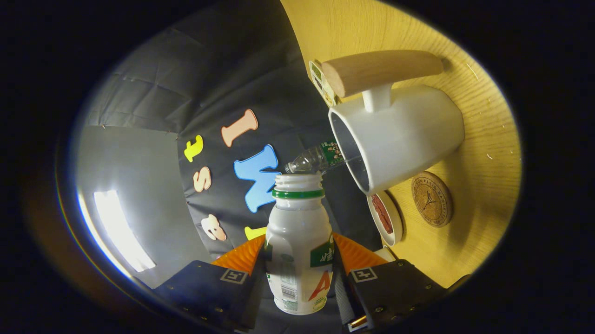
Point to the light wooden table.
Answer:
(483,152)

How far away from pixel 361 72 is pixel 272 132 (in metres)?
0.859

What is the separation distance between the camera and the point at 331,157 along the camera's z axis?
1.114 ft

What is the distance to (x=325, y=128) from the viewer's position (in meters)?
0.767

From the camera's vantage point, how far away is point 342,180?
0.713 m

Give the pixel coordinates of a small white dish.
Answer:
[385, 217]

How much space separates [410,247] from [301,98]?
935 millimetres

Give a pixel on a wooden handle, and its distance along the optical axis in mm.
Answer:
[380, 70], 39 mm

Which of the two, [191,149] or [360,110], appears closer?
[360,110]

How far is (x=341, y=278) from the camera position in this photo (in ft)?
0.236

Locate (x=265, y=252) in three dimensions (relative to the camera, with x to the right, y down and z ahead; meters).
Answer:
(-0.030, 0.074, 0.104)

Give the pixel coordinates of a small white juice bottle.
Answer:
[298,241]

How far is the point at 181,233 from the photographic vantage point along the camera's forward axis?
1.078 m

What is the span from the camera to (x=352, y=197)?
2.277ft

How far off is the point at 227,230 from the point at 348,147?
41.25 inches

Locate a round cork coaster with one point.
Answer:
[433, 198]

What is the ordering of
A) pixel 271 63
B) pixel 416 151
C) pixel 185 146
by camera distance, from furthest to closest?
pixel 185 146 → pixel 271 63 → pixel 416 151

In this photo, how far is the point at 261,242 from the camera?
116 millimetres

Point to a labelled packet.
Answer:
(320, 83)

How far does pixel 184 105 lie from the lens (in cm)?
81.8

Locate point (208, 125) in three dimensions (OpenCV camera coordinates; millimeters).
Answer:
(-741, -425, 981)

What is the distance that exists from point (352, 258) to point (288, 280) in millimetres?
54

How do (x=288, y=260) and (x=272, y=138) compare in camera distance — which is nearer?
(x=288, y=260)
